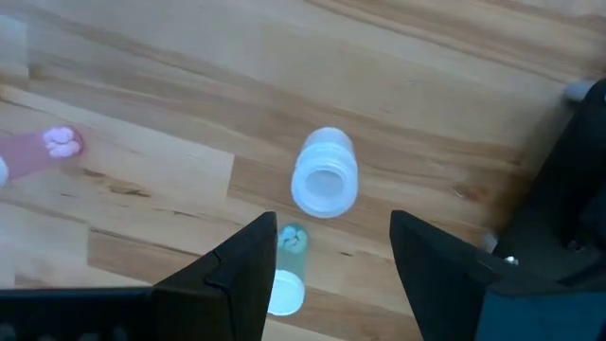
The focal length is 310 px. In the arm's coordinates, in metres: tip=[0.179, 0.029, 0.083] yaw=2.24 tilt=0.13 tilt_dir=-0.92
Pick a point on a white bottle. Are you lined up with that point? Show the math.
White bottle: at (325, 175)
Going straight down, the gripper lands at: (343, 180)
Error right in the picture ≈ -0.010 m
Error up in the picture ≈ 0.002 m
Picture right, in the arm's axes = (cos(yaw), sin(yaw)) = (cos(2.24), sin(2.24)) = (-0.620, 0.784)
Picture up, in the arm's axes = (-sin(yaw), cos(yaw)) = (-0.784, -0.620)
Move = error right × picture right + error up × picture up = -0.010 × (-0.620, 0.784) + 0.002 × (-0.784, -0.620) = (0.005, -0.009) m
Goal = tip + move = (0.179, 0.029) + (0.005, -0.009) = (0.184, 0.020) m
Length of the move = √(0.005² + (-0.009)²) = 0.010 m
Lined up (within 0.02 m)? 0.010 < 0.02, so yes
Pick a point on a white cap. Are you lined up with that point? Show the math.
White cap: at (287, 298)
Going straight down, the gripper lands at: (343, 180)
Error right in the picture ≈ -0.028 m
Error up in the picture ≈ -0.069 m
Picture right, in the arm's axes = (cos(yaw), sin(yaw)) = (cos(2.24), sin(2.24)) = (-0.620, 0.784)
Picture up, in the arm's axes = (-sin(yaw), cos(yaw)) = (-0.784, -0.620)
Move = error right × picture right + error up × picture up = -0.028 × (-0.620, 0.784) + (-0.069) × (-0.784, -0.620) = (0.071, 0.021) m
Goal = tip + move = (0.179, 0.029) + (0.071, 0.021) = (0.250, 0.050) m
Length of the move = √(0.071² + 0.021²) = 0.074 m
Lined up (within 0.02 m)? 0.074 ≥ 0.02, so no
